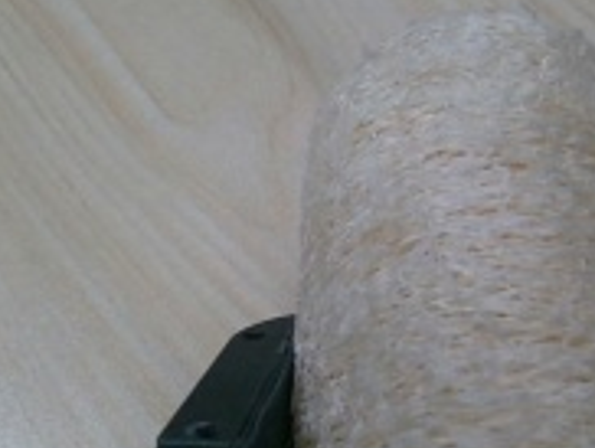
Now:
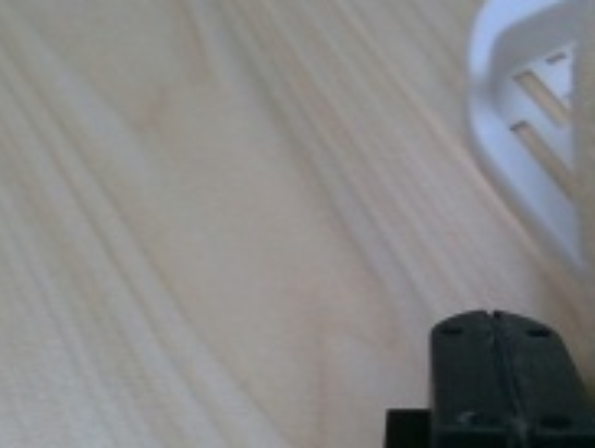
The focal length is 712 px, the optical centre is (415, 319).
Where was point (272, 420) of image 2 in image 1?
out of view
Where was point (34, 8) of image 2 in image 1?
out of view
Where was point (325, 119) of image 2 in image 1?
out of view
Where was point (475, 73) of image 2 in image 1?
out of view
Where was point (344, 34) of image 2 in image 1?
out of view
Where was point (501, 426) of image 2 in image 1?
on the gripper
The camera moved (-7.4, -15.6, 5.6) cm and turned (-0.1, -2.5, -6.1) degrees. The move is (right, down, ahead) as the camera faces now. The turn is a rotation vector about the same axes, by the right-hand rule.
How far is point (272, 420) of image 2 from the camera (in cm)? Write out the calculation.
Match in image 1: out of view, so can't triangulate
Depth ≈ 12.7 cm
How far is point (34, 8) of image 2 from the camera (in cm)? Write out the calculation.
Match in image 1: out of view, so can't triangulate
Depth ≈ 16.8 cm
